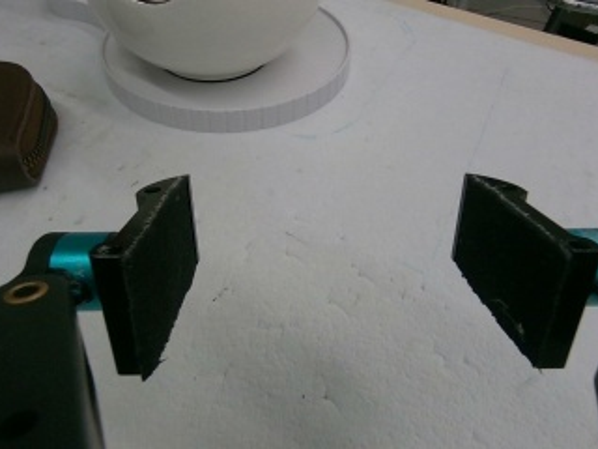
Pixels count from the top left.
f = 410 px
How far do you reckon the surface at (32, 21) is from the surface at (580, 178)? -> 15 inches
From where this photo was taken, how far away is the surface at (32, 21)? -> 12 inches
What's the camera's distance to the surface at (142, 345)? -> 3 inches
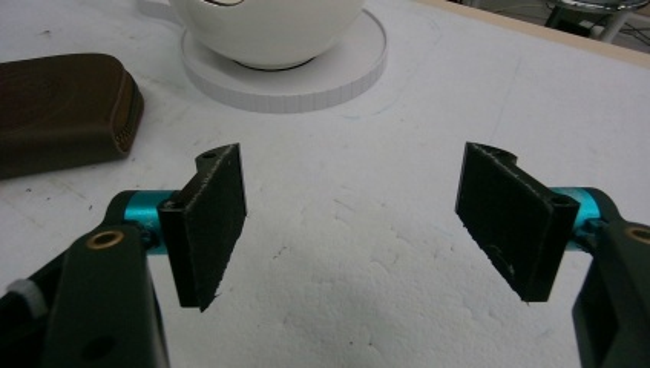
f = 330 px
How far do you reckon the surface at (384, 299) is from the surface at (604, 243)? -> 4 inches
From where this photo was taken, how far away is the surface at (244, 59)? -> 9 inches
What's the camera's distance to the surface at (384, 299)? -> 6 inches
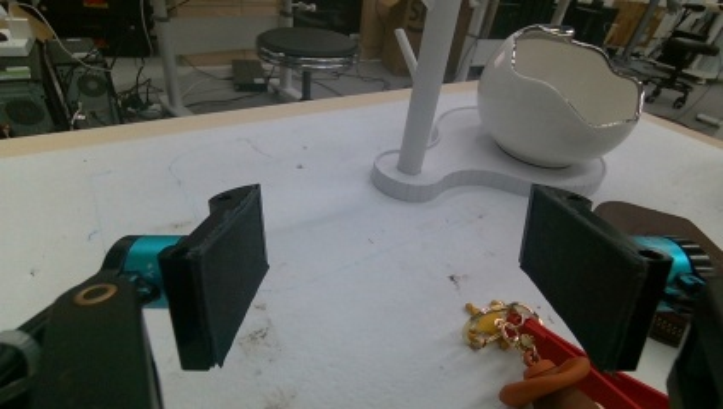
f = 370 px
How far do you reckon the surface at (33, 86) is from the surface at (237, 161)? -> 47 inches
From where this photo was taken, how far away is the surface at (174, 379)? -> 6 inches
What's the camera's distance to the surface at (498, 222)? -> 11 inches
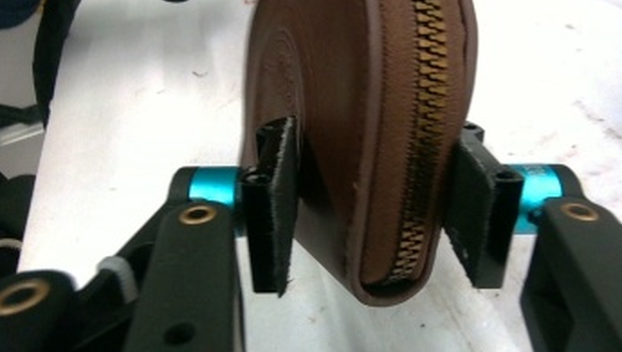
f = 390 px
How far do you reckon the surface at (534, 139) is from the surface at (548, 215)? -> 4 inches
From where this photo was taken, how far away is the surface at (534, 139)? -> 6 inches
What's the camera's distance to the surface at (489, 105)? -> 7 inches
